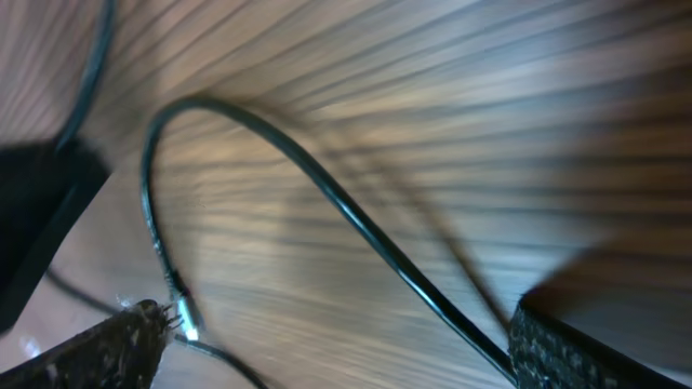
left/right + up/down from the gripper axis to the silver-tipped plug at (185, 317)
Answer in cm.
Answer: The sideways and vertical offset from the gripper's axis to the silver-tipped plug at (185, 317) is 9.8 cm to the left and 8.9 cm down.
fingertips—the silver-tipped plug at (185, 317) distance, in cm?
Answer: Measured from the fingertips, the silver-tipped plug at (185, 317) is 16.1 cm away.
